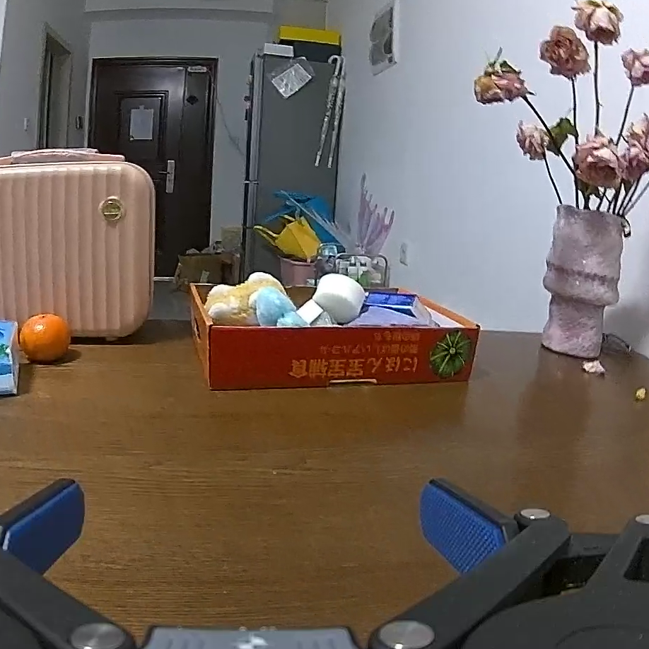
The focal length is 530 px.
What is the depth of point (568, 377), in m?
0.648
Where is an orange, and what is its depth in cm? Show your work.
Pixel: (45, 338)
Edges: (44, 313), (44, 364)
Size in the image = 364 - 313 = 51 px
True size ~ 6.1 cm
Depth = focal length * true size / size in the image = 530 * 6.1 / 51 = 63.4 cm
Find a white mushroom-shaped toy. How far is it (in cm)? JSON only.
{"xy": [338, 297], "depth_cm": 61.8}
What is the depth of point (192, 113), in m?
4.519
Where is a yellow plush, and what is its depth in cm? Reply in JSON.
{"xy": [232, 297], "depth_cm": 62.6}
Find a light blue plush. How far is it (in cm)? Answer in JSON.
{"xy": [275, 305], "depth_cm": 55.4}
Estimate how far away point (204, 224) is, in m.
4.878
